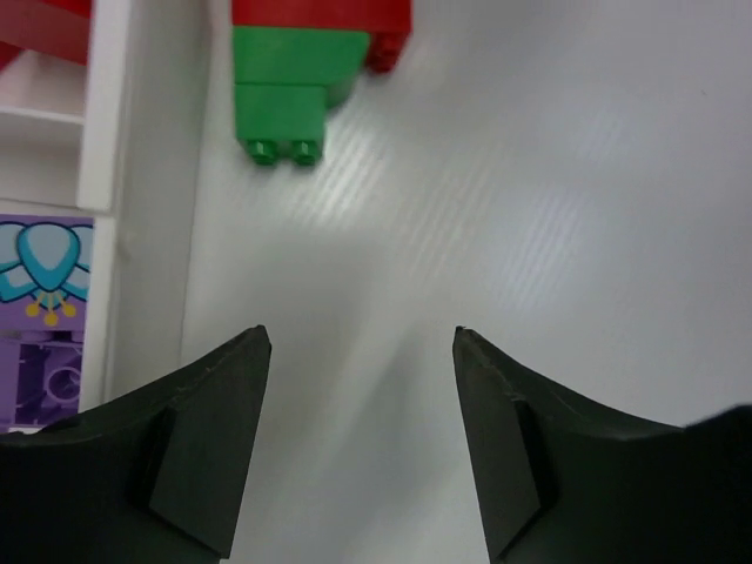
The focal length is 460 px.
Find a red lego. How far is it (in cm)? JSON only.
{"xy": [382, 18], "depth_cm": 16.5}
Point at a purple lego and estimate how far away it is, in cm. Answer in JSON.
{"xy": [45, 252], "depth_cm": 14.5}
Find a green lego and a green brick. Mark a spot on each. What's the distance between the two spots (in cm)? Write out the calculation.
Green lego: pixel (294, 73), depth ≈ 16.1 cm
Green brick: pixel (277, 118), depth ≈ 16.2 cm
Offset across the image ≈ 1.6 cm
Depth offset = 16.2 − 16.1 = 0.1 cm
Straight-line distance = √(offset across the image² + depth offset²) = √(1.6² + 0.1²) = 1.6 cm
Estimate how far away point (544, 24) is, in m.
0.202
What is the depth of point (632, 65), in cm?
21.1
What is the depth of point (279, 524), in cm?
20.2
